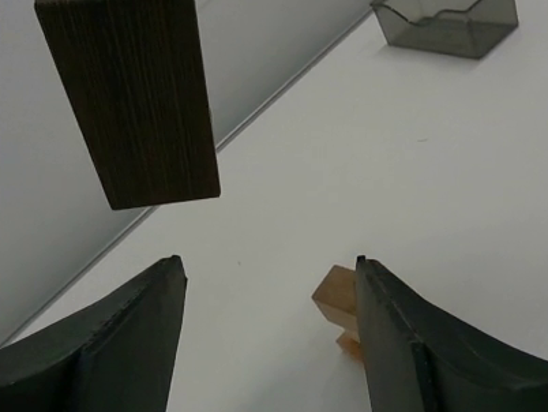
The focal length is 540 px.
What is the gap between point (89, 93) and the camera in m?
0.115

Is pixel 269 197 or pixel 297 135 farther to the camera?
pixel 297 135

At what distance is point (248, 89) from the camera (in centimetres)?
81.0

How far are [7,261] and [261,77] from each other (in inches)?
17.15

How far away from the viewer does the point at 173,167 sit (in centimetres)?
13.3

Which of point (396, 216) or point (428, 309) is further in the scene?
point (396, 216)

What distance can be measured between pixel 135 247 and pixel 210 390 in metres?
0.265

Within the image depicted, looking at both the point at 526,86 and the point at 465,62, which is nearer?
the point at 526,86

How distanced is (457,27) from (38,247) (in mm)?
577

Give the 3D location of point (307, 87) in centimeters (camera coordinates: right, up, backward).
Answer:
(4.6, 16.4, -74.1)

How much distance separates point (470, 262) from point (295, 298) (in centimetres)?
15.0

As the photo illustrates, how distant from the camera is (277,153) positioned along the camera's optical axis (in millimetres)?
653

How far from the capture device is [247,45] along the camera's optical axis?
0.791 metres

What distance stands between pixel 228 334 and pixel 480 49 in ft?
1.353

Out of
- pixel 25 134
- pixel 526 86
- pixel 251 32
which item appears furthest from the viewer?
pixel 251 32

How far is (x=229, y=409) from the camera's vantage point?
412 millimetres

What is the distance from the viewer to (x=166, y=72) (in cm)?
11.4

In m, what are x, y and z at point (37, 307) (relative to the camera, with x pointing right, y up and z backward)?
(-0.313, -0.134, -0.713)

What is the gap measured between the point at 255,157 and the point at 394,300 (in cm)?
56.7

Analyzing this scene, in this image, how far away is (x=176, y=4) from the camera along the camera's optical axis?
0.341ft

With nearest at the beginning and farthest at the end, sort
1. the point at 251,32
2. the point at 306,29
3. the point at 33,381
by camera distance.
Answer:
the point at 33,381
the point at 251,32
the point at 306,29

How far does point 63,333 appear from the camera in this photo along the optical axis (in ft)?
0.309

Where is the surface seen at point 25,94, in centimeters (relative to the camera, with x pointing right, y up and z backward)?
(-29.5, 13.2, -64.0)
